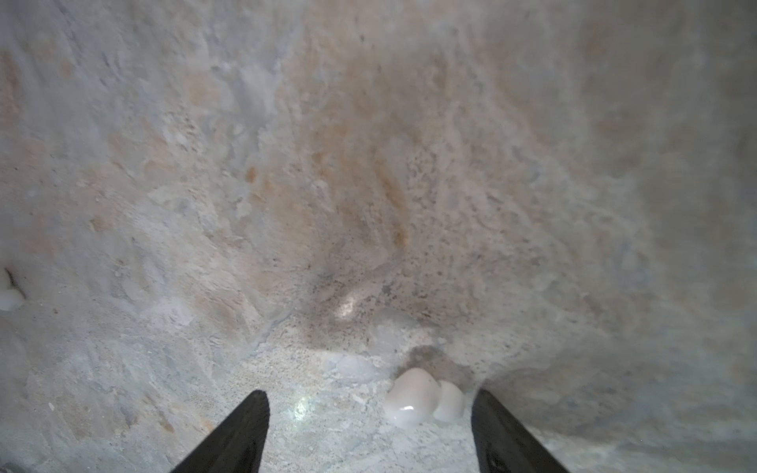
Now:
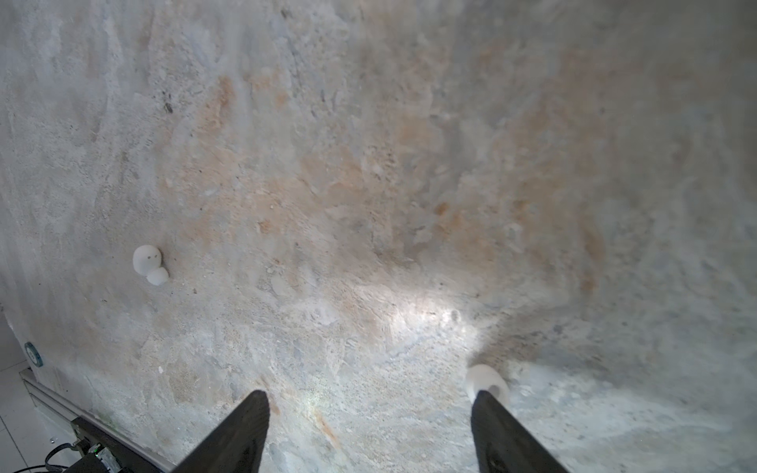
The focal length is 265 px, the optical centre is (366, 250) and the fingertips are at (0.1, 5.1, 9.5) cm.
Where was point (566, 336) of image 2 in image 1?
[395, 296]
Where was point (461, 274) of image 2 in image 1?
[289, 246]
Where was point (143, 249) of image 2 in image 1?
out of view
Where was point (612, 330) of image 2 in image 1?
[432, 282]
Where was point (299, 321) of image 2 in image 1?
[161, 325]
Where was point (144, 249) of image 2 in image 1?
out of view
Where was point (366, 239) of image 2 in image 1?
[193, 221]
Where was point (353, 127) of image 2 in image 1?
[145, 92]
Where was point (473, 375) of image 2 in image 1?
[329, 354]
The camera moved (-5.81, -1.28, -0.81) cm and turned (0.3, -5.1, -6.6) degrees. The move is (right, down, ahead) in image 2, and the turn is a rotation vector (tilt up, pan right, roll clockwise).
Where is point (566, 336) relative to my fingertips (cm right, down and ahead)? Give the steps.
Match in image 1: (395, 296)
Lens distortion: small
Without the rotation = (395, 296) rotated by (-0.3, 5.1, 6.6) degrees = (413, 302)
Shift in x = 413 − 566 = -153 px
Pixels from centre = 413 − 366 = 47 px
Depth = (focal length × move right − pixels from centre × move ahead) / shift = (265 × (-5.81) − 47 × (-0.81)) / (-153) = (-1539.65 − (-38.07)) / (-153) = -1501.58 / (-153) = 9.8 cm
Right of the camera ≈ 7.4 cm
Down from the camera ≈ 2.9 cm
From the fingertips = (right, down, depth) − fingertips = (7.4, 2.9, 9.8) − (0.1, 5.1, 9.5) = (7.3, -2.2, 0.3) cm
Between the fingers? no
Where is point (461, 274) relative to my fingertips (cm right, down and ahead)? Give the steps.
Match in image 1: (289, 246)
Lens distortion: small
Without the rotation = (289, 246) rotated by (-0.3, 5.1, 6.6) degrees = (315, 240)
Shift in x = 315 − 461 = -146 px
Pixels from centre = 315 − 366 = -51 px
Depth = (focal length × move right − pixels from centre × move ahead) / shift = (265 × (-5.81) − (-51) × (-0.81)) / (-146) = (-1539.65 − 41.31) / (-146) = -1580.96 / (-146) = 10.8 cm
Right of the camera = (x − centre x) × depth / focal length = (461 − 366) × 10.8 / 265 = 3.9 cm
Down from the camera = (y − centre y) × depth / focal length = (274 − 250) × 10.8 / 265 = 1.0 cm
From the fingertips = (right, down, depth) − fingertips = (3.9, 1.0, 10.8) − (0.1, 5.1, 9.5) = (3.8, -4.1, 1.3) cm
Between the fingers? no
